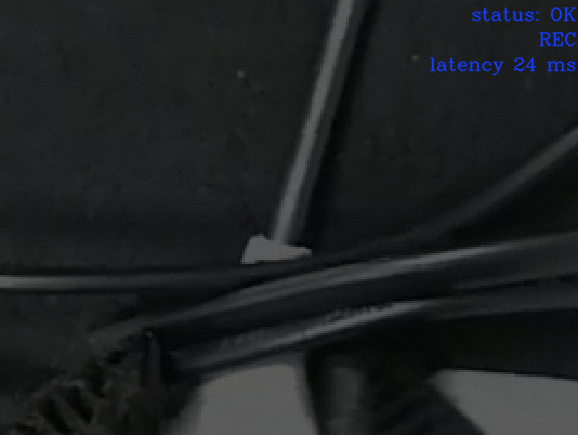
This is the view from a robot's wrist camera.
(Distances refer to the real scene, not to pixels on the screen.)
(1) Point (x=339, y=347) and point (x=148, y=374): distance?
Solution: 26 mm
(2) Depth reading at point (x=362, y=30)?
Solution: 122 mm
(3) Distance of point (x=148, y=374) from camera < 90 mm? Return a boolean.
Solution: false
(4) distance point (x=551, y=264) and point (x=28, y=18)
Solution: 77 mm
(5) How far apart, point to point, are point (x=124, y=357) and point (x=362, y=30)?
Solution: 54 mm
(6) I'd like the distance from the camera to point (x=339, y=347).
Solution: 123 mm
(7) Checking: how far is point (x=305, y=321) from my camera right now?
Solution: 120 mm
